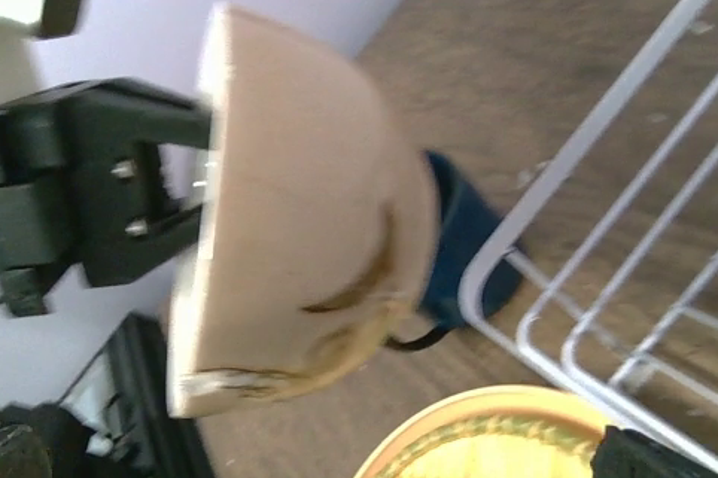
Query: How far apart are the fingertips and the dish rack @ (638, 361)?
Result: approx. 10.0 inches
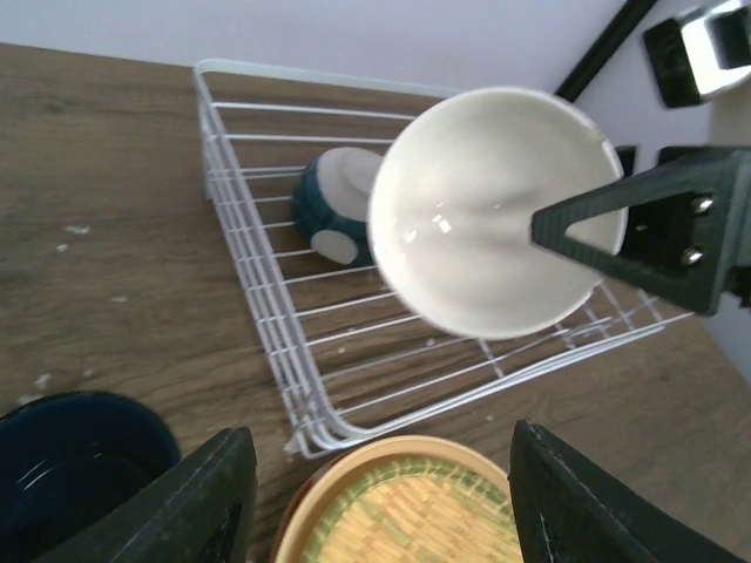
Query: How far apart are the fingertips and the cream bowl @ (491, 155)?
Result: approx. 6.7 inches
